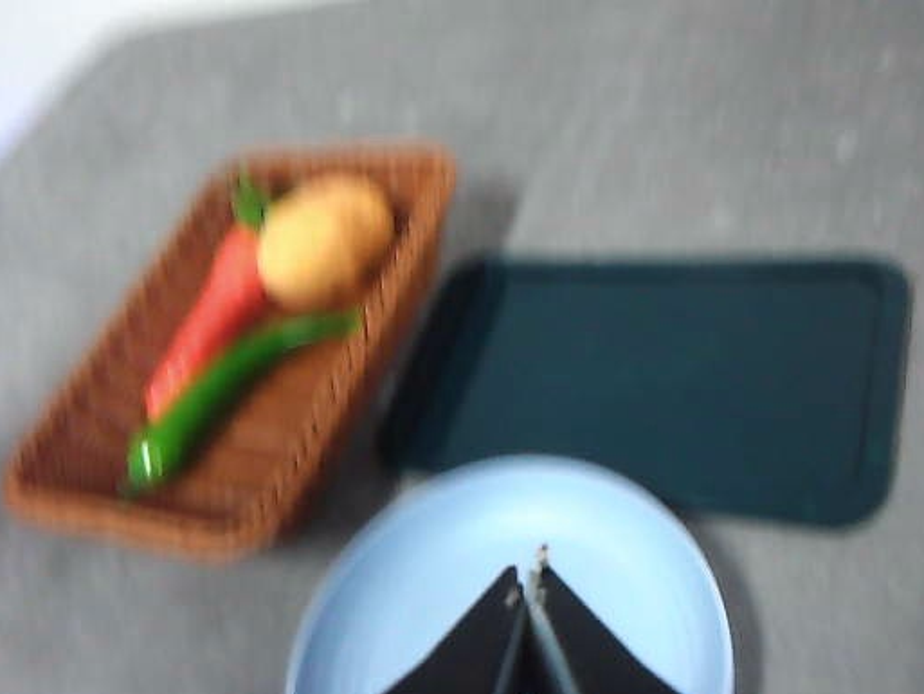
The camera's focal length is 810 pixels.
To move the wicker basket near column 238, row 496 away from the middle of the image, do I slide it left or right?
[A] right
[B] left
[B] left
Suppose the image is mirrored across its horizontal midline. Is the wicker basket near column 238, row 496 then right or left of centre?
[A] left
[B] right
[A] left
